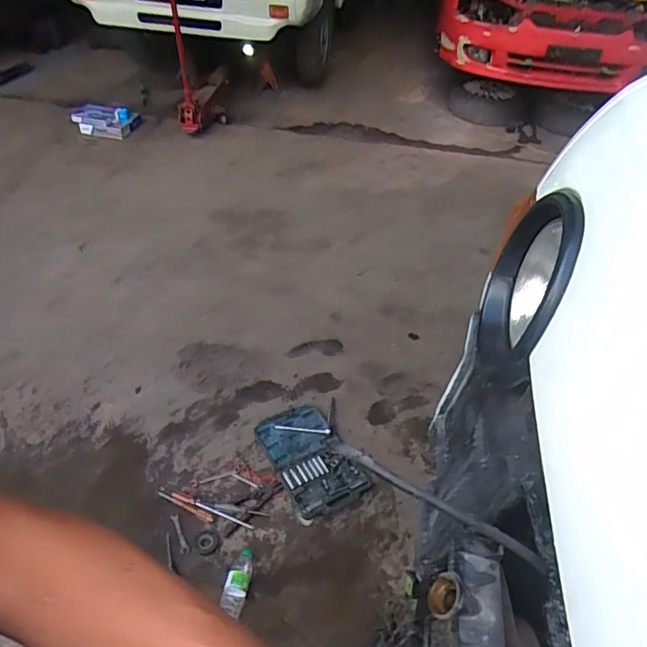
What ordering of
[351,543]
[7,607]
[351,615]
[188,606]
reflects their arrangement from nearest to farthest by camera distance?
[7,607]
[188,606]
[351,615]
[351,543]

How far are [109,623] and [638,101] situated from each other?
0.70 meters

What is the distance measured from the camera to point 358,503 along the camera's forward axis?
147.1cm

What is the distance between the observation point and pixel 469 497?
621 millimetres

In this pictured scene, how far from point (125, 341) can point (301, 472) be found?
85.6 centimetres

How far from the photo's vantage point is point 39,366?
172.8 centimetres

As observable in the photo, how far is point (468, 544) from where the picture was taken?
53.5 centimetres

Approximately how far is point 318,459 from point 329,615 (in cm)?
41.5

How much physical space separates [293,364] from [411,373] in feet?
1.45

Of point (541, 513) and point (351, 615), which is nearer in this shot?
point (541, 513)

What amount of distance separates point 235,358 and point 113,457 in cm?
54.8

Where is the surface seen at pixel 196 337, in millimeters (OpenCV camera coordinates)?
(-482, 53, 1870)

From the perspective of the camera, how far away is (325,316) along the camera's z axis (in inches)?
76.54

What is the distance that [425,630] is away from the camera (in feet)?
2.43

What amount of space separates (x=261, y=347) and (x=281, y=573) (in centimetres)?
80.6

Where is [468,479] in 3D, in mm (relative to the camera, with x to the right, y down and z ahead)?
(191, 206, 651)

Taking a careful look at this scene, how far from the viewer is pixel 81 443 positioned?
1504 mm

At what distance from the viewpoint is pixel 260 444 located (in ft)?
5.07

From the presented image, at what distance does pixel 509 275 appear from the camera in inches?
27.01

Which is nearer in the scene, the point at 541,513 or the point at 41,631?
the point at 41,631

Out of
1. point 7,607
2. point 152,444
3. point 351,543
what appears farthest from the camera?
point 152,444

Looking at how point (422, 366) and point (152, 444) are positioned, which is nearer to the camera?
point (152, 444)

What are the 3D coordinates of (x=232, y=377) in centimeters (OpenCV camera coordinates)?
(-32.5, 19.2, 175.5)
